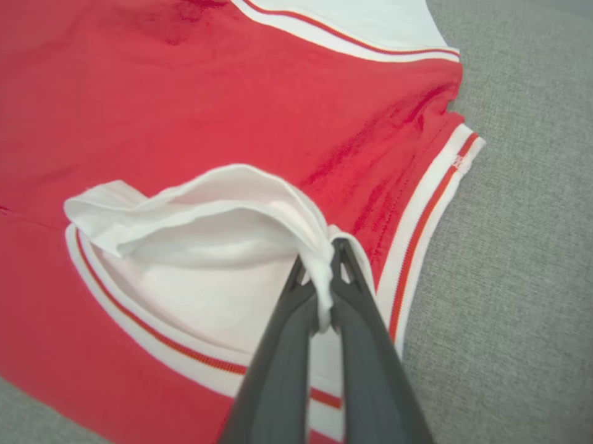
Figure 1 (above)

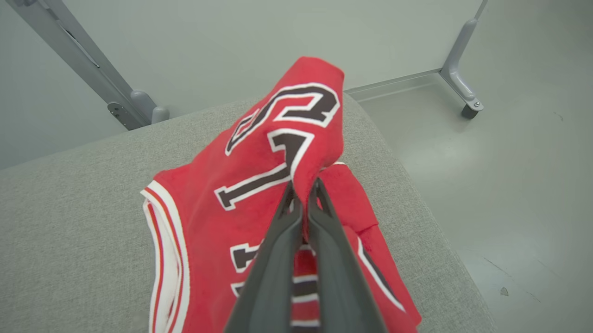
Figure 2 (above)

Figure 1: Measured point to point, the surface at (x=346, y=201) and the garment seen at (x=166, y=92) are 12.5 cm apart.
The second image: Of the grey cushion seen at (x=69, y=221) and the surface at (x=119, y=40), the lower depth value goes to the grey cushion seen at (x=69, y=221).
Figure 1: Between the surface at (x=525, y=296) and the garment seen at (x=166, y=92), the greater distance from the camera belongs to the garment seen at (x=166, y=92).
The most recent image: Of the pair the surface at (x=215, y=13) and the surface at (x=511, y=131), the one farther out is the surface at (x=511, y=131).
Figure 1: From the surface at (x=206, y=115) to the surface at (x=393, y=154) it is 10.4 cm.
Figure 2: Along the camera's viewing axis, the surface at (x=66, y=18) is 41.3 cm out.
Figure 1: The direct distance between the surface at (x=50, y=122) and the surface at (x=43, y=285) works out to 9.7 cm.
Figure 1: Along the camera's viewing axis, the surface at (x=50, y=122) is 17.9 cm out.
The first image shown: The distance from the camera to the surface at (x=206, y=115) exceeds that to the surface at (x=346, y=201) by 2.7 cm.
